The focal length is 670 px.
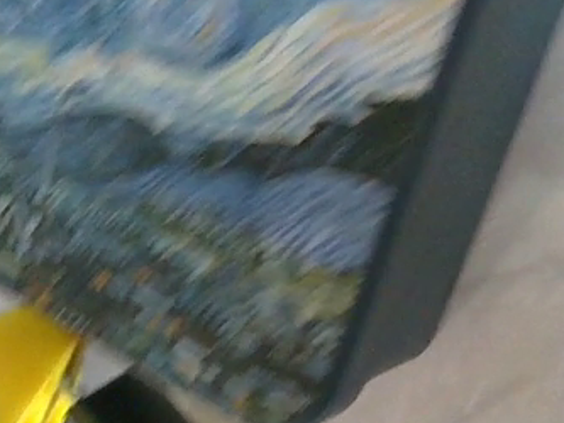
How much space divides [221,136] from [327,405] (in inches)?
1.95

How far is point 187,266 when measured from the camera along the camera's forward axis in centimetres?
12.1

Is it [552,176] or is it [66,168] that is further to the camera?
[552,176]

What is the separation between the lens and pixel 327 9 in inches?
4.28

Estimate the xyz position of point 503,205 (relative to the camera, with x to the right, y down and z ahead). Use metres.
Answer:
(0.056, -0.001, 0.168)

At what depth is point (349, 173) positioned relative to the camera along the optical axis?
10.5 centimetres

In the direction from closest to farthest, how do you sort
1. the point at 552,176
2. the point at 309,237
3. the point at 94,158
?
1. the point at 309,237
2. the point at 94,158
3. the point at 552,176

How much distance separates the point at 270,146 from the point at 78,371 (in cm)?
9.9

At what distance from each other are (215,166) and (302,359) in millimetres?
37

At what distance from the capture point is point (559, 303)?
160 millimetres

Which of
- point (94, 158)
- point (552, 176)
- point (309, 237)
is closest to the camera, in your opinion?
point (309, 237)

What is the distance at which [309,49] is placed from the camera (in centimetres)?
11.0

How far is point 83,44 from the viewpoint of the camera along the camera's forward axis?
0.134 m

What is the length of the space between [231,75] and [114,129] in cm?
2.8

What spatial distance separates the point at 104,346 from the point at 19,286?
26mm

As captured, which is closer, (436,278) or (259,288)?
(259,288)

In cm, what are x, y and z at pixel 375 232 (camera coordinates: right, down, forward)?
(1.4, 0.3, 10.3)

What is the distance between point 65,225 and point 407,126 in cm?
7.3

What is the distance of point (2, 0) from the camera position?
0.475ft

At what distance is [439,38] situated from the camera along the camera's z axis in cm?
10.0

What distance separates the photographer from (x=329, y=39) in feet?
0.355

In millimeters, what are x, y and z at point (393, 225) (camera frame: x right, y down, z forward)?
(17, 2, 102)

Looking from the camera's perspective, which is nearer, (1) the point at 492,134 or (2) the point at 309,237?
(2) the point at 309,237
